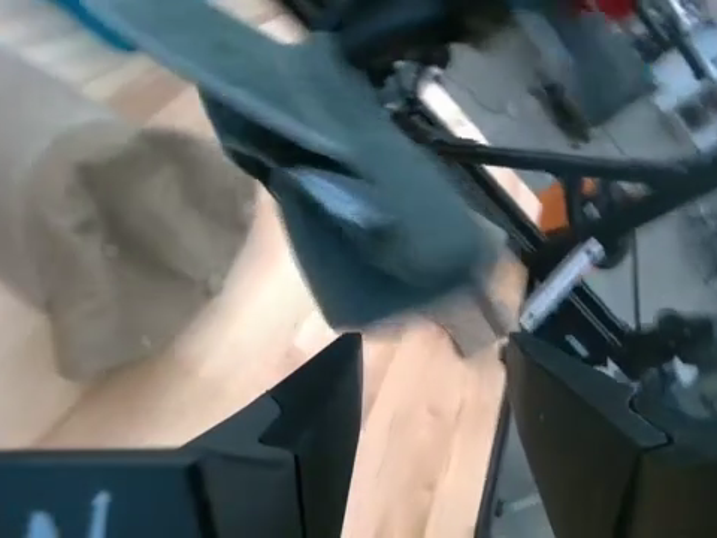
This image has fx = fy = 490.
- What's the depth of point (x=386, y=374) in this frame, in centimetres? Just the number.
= 45.4
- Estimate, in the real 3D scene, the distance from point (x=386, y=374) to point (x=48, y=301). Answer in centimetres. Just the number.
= 27.4
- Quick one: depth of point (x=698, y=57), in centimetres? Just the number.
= 330.0
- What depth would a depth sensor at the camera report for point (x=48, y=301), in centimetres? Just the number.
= 29.4
